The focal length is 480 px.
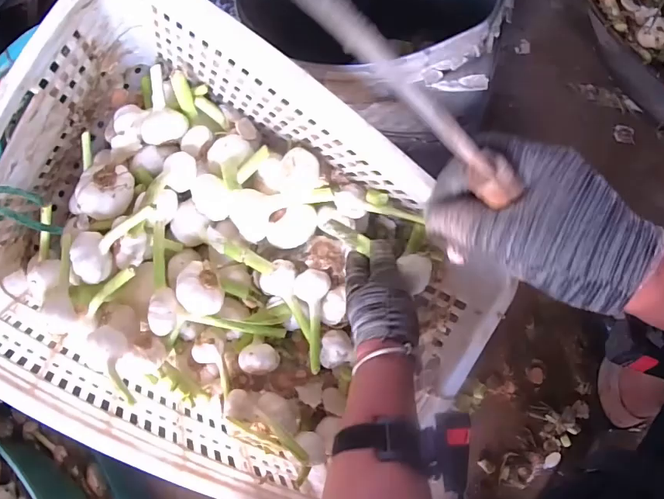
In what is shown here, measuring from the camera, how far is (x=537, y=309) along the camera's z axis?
624 mm

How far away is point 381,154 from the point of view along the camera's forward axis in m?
0.433

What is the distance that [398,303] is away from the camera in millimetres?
509

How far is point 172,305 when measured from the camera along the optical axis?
0.491 metres

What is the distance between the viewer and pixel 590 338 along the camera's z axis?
60.4 cm

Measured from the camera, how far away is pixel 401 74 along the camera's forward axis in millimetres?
414

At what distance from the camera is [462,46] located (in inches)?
15.85

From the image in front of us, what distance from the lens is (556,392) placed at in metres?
0.602

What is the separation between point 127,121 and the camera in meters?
0.525
